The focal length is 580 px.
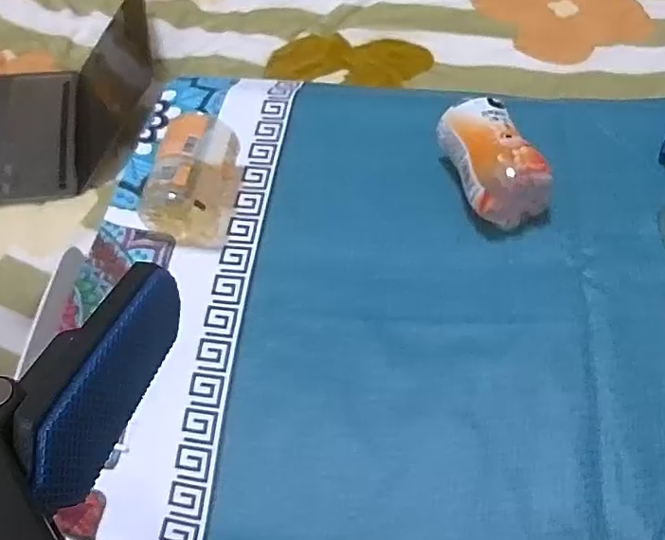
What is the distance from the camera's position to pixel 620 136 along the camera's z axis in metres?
0.438

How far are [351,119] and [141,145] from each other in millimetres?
183

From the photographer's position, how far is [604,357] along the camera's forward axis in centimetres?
34.8

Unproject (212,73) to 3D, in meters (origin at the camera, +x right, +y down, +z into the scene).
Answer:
(-0.179, -0.275, 0.802)

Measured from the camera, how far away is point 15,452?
0.242 ft

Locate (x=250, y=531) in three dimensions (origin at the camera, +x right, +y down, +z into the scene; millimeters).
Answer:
(-52, 156, 317)

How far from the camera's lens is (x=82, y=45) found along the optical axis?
0.873m

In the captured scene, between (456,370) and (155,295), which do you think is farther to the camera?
(456,370)

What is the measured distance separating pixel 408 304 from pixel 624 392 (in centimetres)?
15.2

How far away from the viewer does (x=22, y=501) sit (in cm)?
6.3

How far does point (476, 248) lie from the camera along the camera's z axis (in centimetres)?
40.1

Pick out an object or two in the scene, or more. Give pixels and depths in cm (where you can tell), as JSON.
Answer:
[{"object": "laptop", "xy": [53, 130], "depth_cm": 77.0}, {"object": "clear yellow cup", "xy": [190, 177]}, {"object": "orange cup", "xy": [495, 165], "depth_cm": 37.1}, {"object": "blue cloth", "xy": [432, 376], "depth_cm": 35.8}]

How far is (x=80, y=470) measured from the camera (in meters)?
0.084

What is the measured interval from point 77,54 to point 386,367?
2.607ft

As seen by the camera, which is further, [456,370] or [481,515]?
[456,370]

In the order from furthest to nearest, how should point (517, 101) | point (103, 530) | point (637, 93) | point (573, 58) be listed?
1. point (573, 58)
2. point (637, 93)
3. point (517, 101)
4. point (103, 530)

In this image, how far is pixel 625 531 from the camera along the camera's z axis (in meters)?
0.288

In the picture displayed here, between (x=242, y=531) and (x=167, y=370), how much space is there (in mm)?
115
